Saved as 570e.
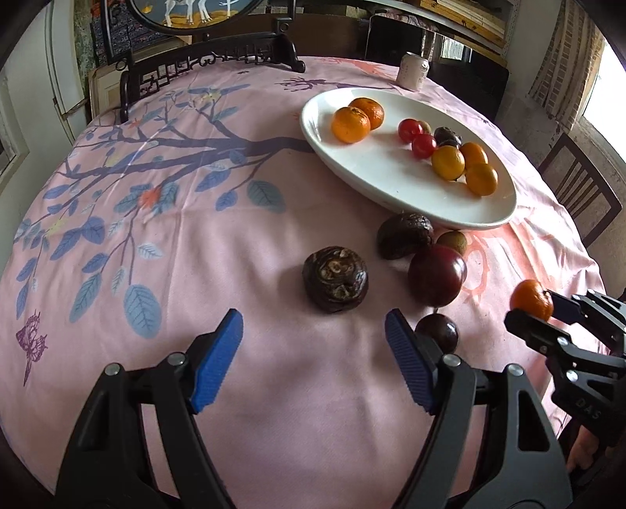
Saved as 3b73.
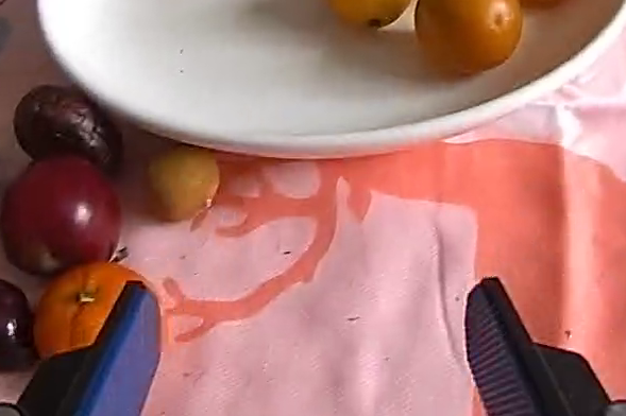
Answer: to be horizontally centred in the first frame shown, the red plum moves left.
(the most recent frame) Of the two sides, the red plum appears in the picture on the left.
